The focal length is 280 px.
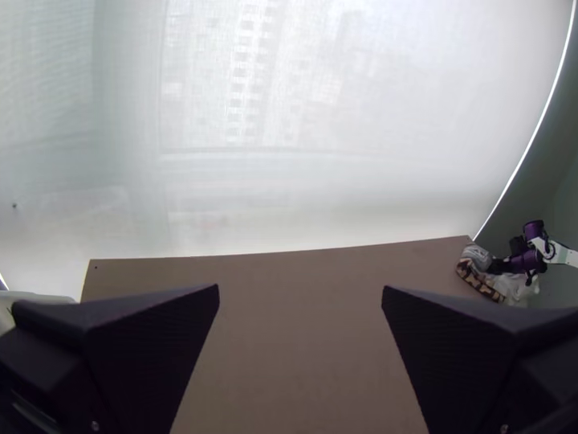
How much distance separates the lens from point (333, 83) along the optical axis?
52.5cm

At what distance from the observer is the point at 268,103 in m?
0.520

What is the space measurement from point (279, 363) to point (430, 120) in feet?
2.244

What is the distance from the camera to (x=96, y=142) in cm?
45.4

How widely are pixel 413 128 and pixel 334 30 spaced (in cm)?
33.4

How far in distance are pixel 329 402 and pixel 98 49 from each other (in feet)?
2.502

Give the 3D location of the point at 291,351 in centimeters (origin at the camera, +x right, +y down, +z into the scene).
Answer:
(0.4, 25.4, 48.1)

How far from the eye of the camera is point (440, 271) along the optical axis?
72.2 cm

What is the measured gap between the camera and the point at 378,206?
786 millimetres

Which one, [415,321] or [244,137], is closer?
[415,321]

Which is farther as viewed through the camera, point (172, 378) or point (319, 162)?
point (319, 162)

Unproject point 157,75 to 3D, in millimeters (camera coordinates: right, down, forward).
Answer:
(-244, -261, 422)

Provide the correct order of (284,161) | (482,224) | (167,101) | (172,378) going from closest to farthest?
(172,378)
(167,101)
(284,161)
(482,224)

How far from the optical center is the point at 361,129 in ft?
2.010

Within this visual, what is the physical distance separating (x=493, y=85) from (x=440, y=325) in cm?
90.7

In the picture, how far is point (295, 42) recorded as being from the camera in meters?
0.452

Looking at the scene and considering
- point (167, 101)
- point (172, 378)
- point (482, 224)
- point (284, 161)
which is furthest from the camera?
point (482, 224)

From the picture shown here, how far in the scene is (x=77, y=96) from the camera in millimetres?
382

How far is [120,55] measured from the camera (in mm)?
372

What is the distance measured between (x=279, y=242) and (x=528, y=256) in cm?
70.3

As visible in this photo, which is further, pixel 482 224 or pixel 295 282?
pixel 482 224

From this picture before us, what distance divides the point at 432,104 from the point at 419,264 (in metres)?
0.447

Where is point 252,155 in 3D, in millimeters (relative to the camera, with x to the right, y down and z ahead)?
(-79, -132, 584)
